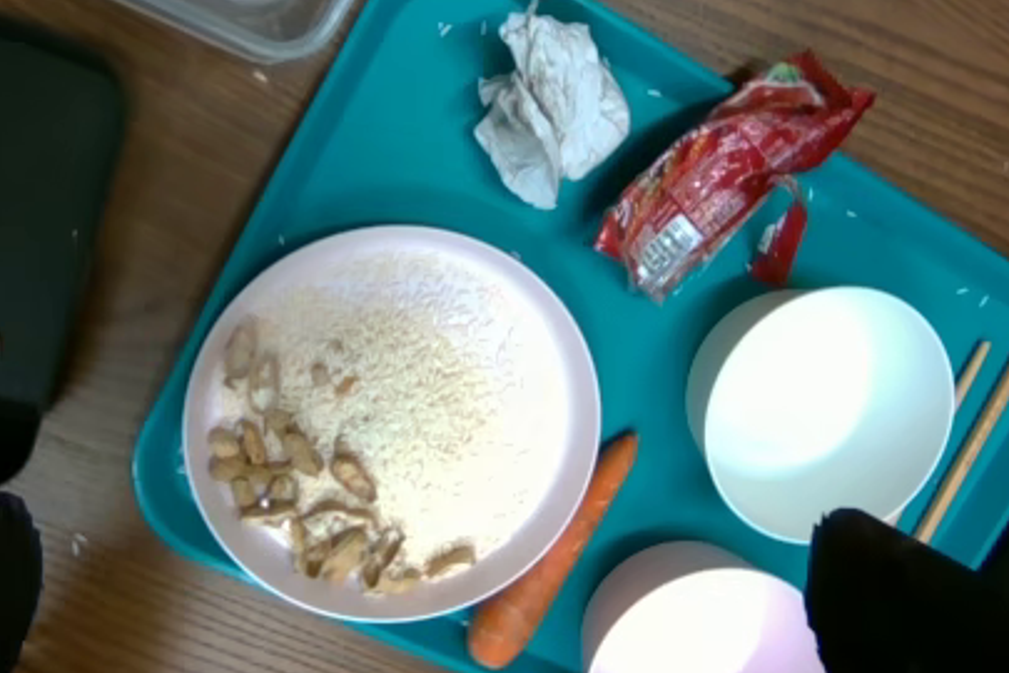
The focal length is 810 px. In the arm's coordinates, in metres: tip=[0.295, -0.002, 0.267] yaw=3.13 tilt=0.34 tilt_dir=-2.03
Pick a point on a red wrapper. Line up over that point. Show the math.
Red wrapper: pixel (776, 128)
Going straight down, the gripper lands at: (333, 241)
Error right in the picture ≈ 0.191 m
Error up in the picture ≈ 0.049 m
Picture right, in the arm's axes = (cos(yaw), sin(yaw)) = (cos(3.13), sin(3.13)) = (-1.000, 0.012)
Picture up, in the arm's axes = (-sin(yaw), cos(yaw)) = (-0.012, -1.000)
Move = error right × picture right + error up × picture up = 0.191 × (-1.000, 0.012) + 0.049 × (-0.012, -1.000) = (-0.192, -0.047) m
New position = tip + move = (0.295, -0.002) + (-0.192, -0.047) = (0.103, -0.049) m
Distance to move = √((-0.192)² + (-0.047)²) = 0.198 m
Lined up before moving (within 0.02 m)? 0.198 ≥ 0.02, so no
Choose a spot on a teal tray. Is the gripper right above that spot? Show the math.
Teal tray: pixel (382, 165)
Going straight down, the gripper lands at: (333, 241)
Error right in the picture ≈ 0.022 m
Error up in the picture ≈ 0.031 m
Picture right, in the arm's axes = (cos(yaw), sin(yaw)) = (cos(3.13), sin(3.13)) = (-1.000, 0.012)
Picture up, in the arm's axes = (-sin(yaw), cos(yaw)) = (-0.012, -1.000)
Move = error right × picture right + error up × picture up = 0.022 × (-1.000, 0.012) + 0.031 × (-0.012, -1.000) = (-0.022, -0.031) m
New position = tip + move = (0.295, -0.002) + (-0.022, -0.031) = (0.273, -0.033) m
Distance to move = √((-0.022)² + (-0.031)²) = 0.038 m
Lined up (within 0.02 m)? 0.038 ≥ 0.02, so no
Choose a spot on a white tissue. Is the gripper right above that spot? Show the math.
White tissue: pixel (554, 128)
Going straight down, the gripper lands at: (333, 241)
Error right in the picture ≈ 0.088 m
Error up in the picture ≈ 0.048 m
Picture right, in the arm's axes = (cos(yaw), sin(yaw)) = (cos(3.13), sin(3.13)) = (-1.000, 0.012)
Picture up, in the arm's axes = (-sin(yaw), cos(yaw)) = (-0.012, -1.000)
Move = error right × picture right + error up × picture up = 0.088 × (-1.000, 0.012) + 0.048 × (-0.012, -1.000) = (-0.089, -0.047) m
New position = tip + move = (0.295, -0.002) + (-0.089, -0.047) = (0.206, -0.049) m
Distance to move = √((-0.089)² + (-0.047)²) = 0.101 m
Lined up (within 0.02 m)? 0.101 ≥ 0.02, so no
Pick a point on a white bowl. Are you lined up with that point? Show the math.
White bowl: pixel (531, 312)
Going straight down, the gripper lands at: (333, 241)
Error right in the picture ≈ 0.088 m
Error up in the picture ≈ -0.034 m
Picture right, in the arm's axes = (cos(yaw), sin(yaw)) = (cos(3.13), sin(3.13)) = (-1.000, 0.012)
Picture up, in the arm's axes = (-sin(yaw), cos(yaw)) = (-0.012, -1.000)
Move = error right × picture right + error up × picture up = 0.088 × (-1.000, 0.012) + (-0.034) × (-0.012, -1.000) = (-0.088, 0.035) m
New position = tip + move = (0.295, -0.002) + (-0.088, 0.035) = (0.207, 0.033) m
Distance to move = √((-0.088)² + 0.035²) = 0.095 m
Lined up (within 0.02 m)? 0.095 ≥ 0.02, so no
